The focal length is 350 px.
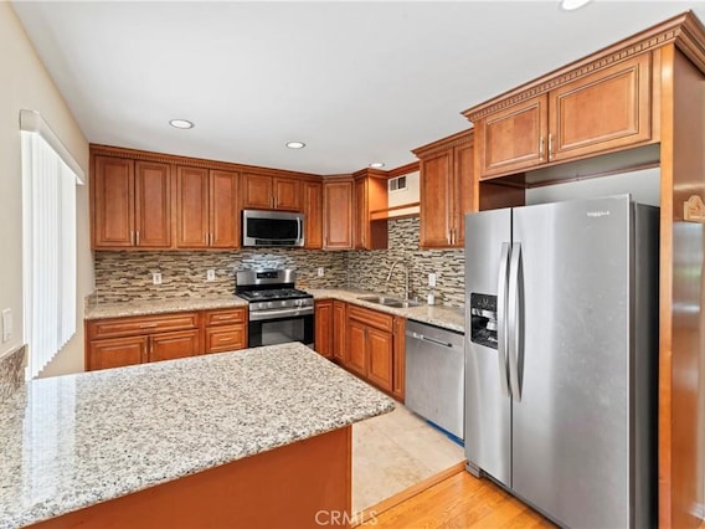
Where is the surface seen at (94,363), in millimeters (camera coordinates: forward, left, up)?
(2791, 2110, -806)

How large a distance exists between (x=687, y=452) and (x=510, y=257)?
1.18m

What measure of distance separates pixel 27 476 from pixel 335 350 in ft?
10.9

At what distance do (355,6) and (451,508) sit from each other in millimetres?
2466

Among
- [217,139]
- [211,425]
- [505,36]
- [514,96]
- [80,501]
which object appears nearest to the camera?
[80,501]

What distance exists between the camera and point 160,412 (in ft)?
3.51

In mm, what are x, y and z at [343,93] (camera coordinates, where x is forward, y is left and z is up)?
(2073, 59, 1007)

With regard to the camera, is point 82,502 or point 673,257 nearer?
point 82,502

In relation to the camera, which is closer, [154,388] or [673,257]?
[154,388]

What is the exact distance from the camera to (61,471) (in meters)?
0.78

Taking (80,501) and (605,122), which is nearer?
(80,501)

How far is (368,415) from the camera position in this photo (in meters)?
1.12

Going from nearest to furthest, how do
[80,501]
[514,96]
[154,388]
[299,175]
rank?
[80,501] < [154,388] < [514,96] < [299,175]

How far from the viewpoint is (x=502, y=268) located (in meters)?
1.95

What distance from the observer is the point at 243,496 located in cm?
103

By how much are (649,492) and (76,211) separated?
367cm

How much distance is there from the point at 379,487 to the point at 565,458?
101 cm

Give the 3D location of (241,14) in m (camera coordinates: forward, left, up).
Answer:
(1.38, 0.44, 0.99)

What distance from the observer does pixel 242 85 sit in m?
1.95

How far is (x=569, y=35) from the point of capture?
1.56 meters

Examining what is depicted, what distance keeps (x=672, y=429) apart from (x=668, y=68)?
5.02 feet

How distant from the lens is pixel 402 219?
13.5ft

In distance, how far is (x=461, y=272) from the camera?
3297mm
